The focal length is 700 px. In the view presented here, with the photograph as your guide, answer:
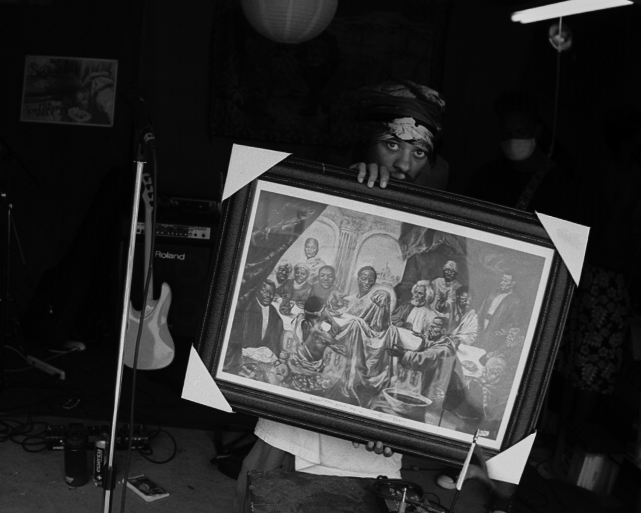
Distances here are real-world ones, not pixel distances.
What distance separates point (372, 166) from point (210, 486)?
206 centimetres

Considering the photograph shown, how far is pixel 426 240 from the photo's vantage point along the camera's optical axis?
1.65 metres

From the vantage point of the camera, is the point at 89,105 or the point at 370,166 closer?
the point at 370,166

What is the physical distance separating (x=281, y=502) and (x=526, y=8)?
11.5ft

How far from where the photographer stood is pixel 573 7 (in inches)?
138

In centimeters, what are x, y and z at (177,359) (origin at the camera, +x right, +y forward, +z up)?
(-104, 504, -74)

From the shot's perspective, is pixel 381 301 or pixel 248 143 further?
pixel 248 143

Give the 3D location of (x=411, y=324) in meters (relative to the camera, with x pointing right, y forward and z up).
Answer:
(0.22, 1.67, -0.16)

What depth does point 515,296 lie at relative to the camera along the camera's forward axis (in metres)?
1.65

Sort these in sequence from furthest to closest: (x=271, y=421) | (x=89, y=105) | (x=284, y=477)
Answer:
1. (x=89, y=105)
2. (x=271, y=421)
3. (x=284, y=477)

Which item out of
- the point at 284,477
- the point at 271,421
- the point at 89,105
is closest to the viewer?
the point at 284,477

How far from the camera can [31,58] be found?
16.7 ft

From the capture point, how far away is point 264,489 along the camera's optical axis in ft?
4.90

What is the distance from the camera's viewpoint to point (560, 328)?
164cm

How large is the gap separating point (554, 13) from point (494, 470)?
2.87 m

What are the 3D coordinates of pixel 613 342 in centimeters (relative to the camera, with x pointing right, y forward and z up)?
(155, 369, -45)

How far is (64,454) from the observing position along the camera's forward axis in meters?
3.03

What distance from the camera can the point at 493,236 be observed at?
1.64m

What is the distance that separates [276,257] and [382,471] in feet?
2.22

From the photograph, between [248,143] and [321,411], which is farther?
[248,143]

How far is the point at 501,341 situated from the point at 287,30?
2.20 metres

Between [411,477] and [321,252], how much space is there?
2.13 m

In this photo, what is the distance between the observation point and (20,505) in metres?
2.83
